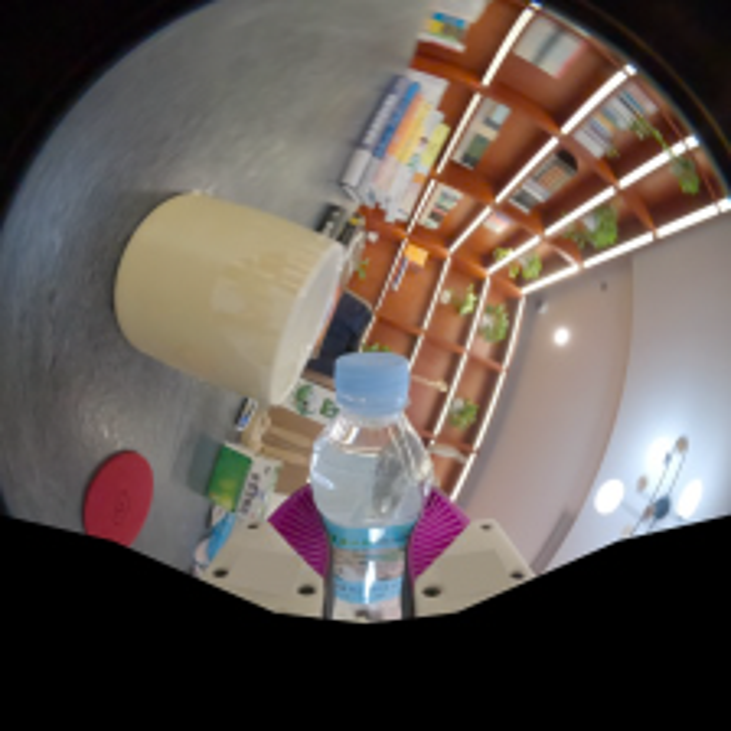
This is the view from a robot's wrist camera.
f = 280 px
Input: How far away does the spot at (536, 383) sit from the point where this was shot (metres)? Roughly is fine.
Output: The camera is 2.11 metres from the spot at (536, 383).
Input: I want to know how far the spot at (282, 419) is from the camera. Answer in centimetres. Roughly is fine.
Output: Close to 50 centimetres.
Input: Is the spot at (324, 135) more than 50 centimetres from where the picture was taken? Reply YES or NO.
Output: NO
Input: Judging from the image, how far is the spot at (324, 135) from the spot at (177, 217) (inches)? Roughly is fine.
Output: Roughly 8 inches in a straight line.
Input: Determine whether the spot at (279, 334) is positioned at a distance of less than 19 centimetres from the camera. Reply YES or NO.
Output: YES
